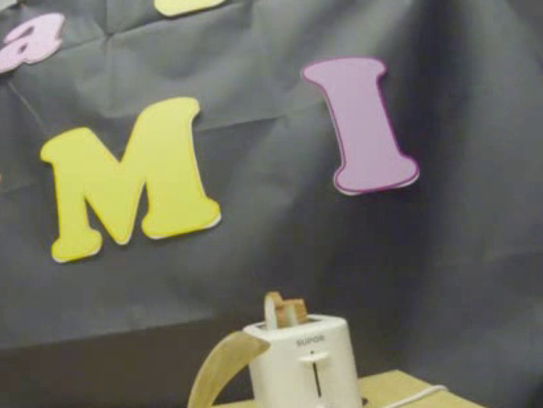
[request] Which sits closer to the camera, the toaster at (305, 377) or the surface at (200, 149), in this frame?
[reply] The toaster at (305, 377) is closest.
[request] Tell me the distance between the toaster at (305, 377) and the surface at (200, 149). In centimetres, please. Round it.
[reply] About 53 centimetres, straight-line.
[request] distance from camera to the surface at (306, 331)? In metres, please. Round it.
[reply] Estimated at 0.51 metres.
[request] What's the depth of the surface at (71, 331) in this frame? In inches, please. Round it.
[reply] About 29 inches.
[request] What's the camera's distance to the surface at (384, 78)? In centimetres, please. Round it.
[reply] About 84 centimetres from the camera.
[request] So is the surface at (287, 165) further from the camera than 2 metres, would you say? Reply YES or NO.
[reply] NO
